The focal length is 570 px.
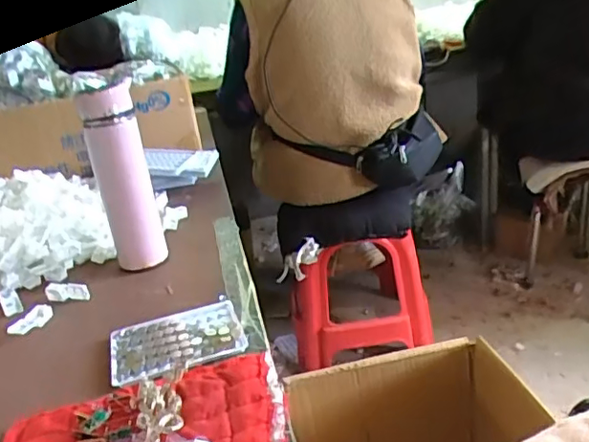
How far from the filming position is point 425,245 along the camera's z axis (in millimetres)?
2100

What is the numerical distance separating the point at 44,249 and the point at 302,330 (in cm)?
89.7

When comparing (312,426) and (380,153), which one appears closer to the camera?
(312,426)

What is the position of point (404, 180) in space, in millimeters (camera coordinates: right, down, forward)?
(270, -99, 1390)

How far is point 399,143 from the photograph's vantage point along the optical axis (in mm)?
1259

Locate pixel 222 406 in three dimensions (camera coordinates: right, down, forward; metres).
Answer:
(-0.061, 0.156, 0.481)

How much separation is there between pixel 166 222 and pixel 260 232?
5.549ft

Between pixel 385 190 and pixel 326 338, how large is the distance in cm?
44.6

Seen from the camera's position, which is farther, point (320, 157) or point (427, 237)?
point (427, 237)

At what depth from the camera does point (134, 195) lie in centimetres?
72.9

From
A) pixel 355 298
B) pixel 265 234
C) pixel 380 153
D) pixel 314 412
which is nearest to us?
pixel 314 412

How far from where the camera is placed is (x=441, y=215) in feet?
7.270

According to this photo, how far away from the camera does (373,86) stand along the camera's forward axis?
1304 mm

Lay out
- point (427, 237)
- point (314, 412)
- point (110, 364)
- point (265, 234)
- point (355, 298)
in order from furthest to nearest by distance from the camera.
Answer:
point (265, 234) → point (427, 237) → point (355, 298) → point (314, 412) → point (110, 364)

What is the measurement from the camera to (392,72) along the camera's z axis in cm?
132.4

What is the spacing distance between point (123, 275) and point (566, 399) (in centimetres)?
119.3

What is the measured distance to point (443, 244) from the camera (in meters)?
2.116

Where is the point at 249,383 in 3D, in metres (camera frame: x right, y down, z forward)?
(-0.040, 0.141, 0.497)

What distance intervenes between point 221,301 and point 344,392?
32.2 centimetres

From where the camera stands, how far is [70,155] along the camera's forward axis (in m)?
1.037

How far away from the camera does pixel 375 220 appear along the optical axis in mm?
1340

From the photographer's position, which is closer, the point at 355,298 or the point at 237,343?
the point at 237,343

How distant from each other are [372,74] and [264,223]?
132.0 cm
